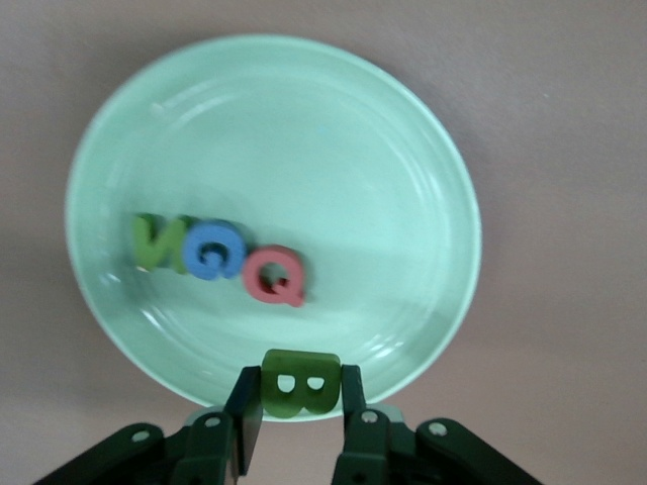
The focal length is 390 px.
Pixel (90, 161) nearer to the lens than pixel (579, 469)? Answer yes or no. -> yes
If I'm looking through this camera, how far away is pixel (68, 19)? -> It's 17.7 centimeters away.
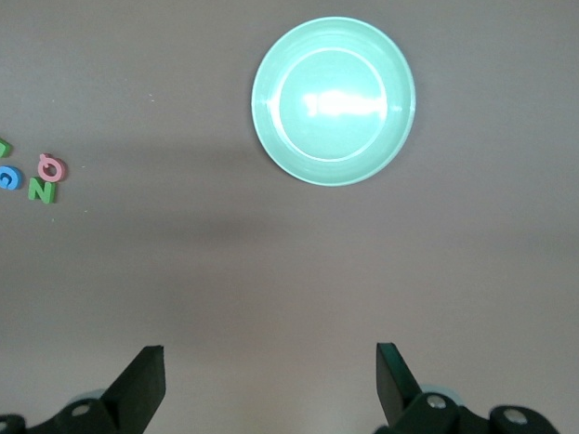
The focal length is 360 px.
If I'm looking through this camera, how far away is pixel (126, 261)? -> It's 52.1 centimeters away.
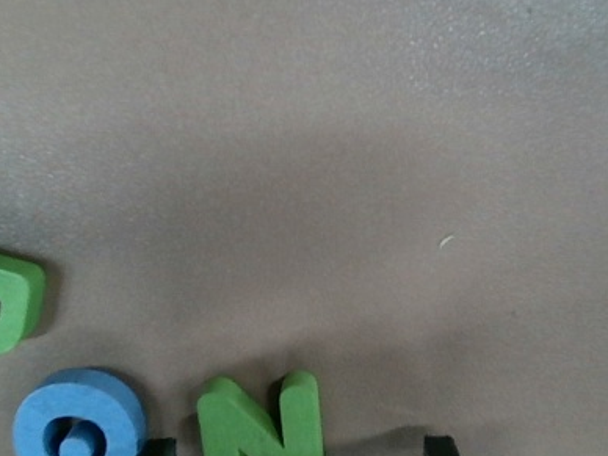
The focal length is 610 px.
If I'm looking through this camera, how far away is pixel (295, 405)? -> It's 14.5 centimeters away.
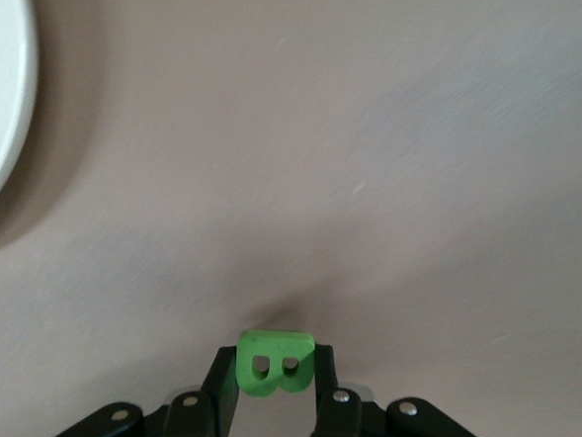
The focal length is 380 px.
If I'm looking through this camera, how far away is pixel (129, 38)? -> It's 17.0 centimeters away.
